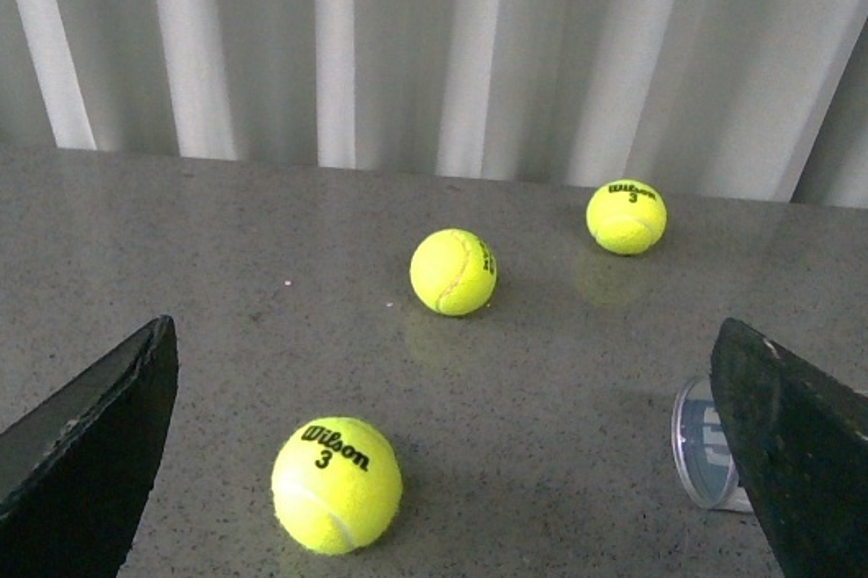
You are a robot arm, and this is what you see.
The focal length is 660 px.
Would the lettered ball at [626, 210] make it through a 5.1 inches-wide passage? Reply YES or NO.

YES

From the camera, how far is the lettered ball at [626, 210], in inches? Roughly is fine. Reply in plain English.

The camera is separated from the lettered ball at [626, 210] by 22 inches.

